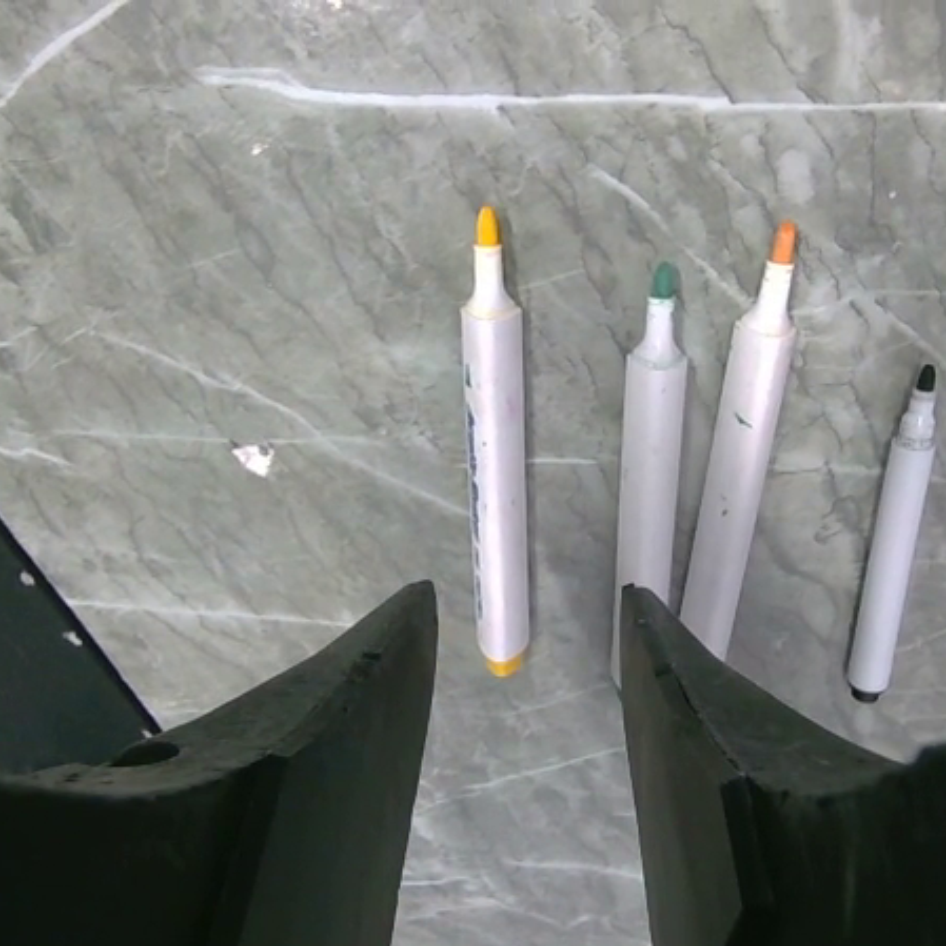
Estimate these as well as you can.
Should a person facing the camera turn left to look at the green cap @ x=666, y=274?
Answer: yes
Suppose the green cap @ x=666, y=274 and a cup placed at the exact middle of the image trade positions. Which way does the cup travel, right or left?
Answer: right
